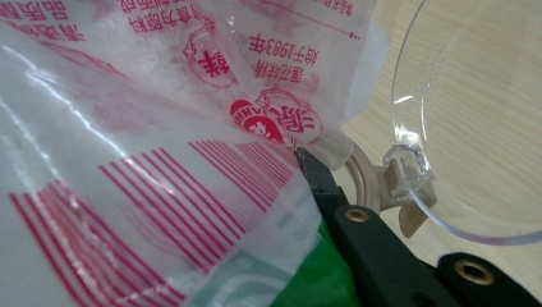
Q1. How far off is point x=402, y=184 from point x=403, y=129, in centimeters? Digits only.
A1. 16.1

Q2. How far is it from point x=445, y=31 over to point x=469, y=68, in centimeters? Digits only.
A2. 6.0

Q3. Camera-to-point x=531, y=157 range, in centimeters? Digits only.
A3. 21.5

Q4. how far is it point x=492, y=237 to point x=531, y=157
(in centimeters) Digits only.
A4. 8.2

Q5. Give me the range from the camera to point x=469, y=68. (in centimeters) Digits only.
A5. 27.0

Q6. How far is point x=492, y=237 from me, looking through this camera, in centimeters? Digits only.
A6. 18.4

